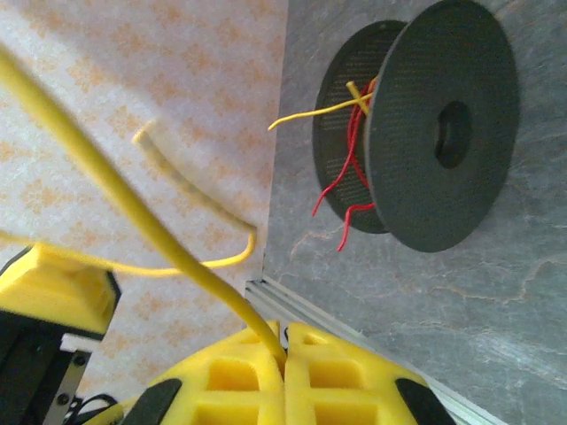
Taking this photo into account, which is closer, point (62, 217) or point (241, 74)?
point (62, 217)

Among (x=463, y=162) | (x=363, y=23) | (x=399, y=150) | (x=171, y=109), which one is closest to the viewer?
(x=399, y=150)

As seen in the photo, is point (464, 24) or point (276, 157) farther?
point (276, 157)

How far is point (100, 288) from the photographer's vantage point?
6.57 inches

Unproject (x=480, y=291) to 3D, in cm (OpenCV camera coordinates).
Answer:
(20.3, 8.6, 36.0)

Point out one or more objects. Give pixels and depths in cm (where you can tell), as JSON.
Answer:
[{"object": "cables", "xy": [133, 208]}, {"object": "spool", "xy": [425, 133], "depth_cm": 25.9}]

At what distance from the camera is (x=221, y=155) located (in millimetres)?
738

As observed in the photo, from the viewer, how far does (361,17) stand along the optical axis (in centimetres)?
51.3

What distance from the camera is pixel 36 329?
18.5cm

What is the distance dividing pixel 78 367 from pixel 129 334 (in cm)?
55.2

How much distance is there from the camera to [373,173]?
238 millimetres

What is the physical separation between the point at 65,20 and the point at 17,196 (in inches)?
11.66

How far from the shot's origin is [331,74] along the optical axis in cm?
28.0

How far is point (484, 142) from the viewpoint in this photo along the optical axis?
30.6 centimetres

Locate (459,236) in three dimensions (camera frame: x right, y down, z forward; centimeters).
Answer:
(15.6, 2.5, 31.3)

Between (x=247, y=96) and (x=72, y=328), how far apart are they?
2.116 ft

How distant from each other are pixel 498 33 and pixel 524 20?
0.080 metres

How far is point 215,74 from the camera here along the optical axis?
70.6 centimetres
